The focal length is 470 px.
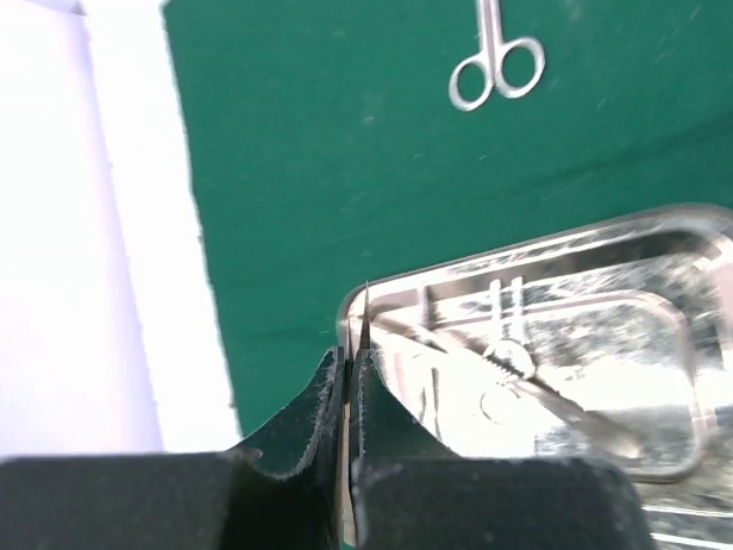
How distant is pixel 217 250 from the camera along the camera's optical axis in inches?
18.18

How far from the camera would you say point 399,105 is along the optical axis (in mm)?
304

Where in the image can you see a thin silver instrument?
(364, 316)

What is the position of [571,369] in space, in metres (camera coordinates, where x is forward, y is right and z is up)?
(0.241, 0.109, -0.050)

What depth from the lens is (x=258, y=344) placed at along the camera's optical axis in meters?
0.426

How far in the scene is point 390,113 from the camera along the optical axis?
0.309m

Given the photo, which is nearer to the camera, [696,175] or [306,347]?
[696,175]

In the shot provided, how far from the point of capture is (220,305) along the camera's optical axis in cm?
46.4

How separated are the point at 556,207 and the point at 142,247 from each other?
507 millimetres

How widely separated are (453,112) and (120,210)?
51.1cm

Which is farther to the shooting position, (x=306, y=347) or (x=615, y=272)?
(x=306, y=347)

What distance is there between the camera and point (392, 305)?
1.049 ft

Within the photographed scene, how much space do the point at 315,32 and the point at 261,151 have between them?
107mm

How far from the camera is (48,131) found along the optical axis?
1.980 ft

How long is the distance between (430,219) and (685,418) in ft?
0.563

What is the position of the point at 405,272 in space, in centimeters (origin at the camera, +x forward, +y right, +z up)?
(31.0, 2.6, 0.2)

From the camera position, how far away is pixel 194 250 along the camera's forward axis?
0.495 metres

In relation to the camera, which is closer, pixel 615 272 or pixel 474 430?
pixel 615 272
